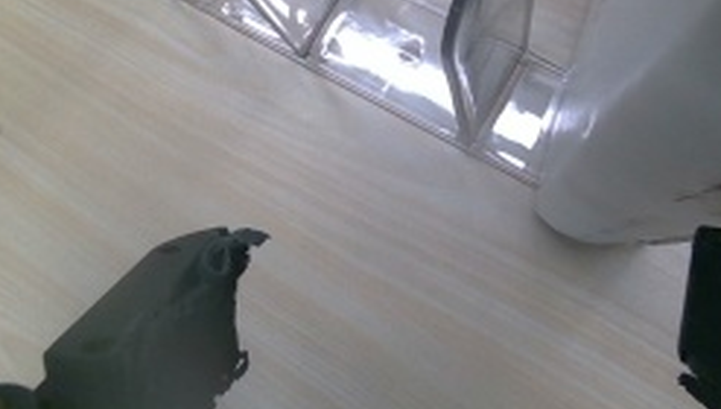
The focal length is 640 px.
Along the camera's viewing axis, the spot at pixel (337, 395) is 0.260 m out.
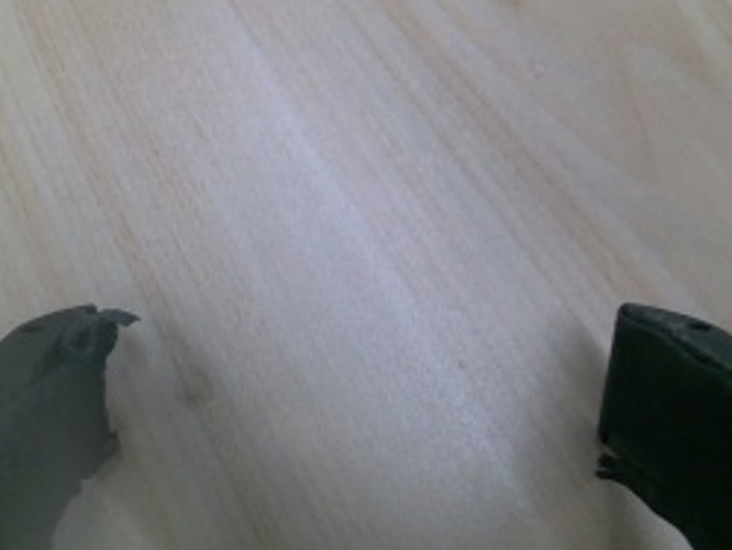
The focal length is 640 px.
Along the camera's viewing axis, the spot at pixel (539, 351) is 0.108 m out.
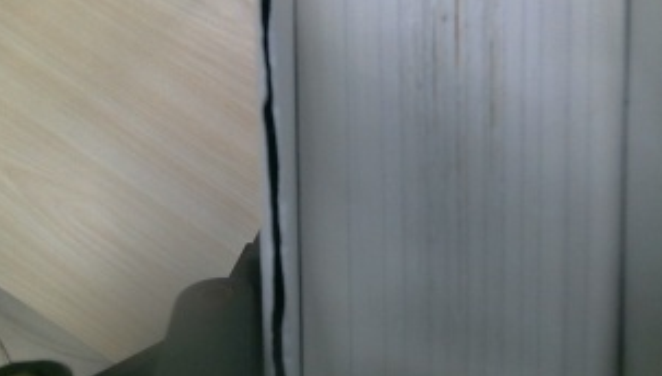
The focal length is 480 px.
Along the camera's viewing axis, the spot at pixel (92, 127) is 0.311 m out.
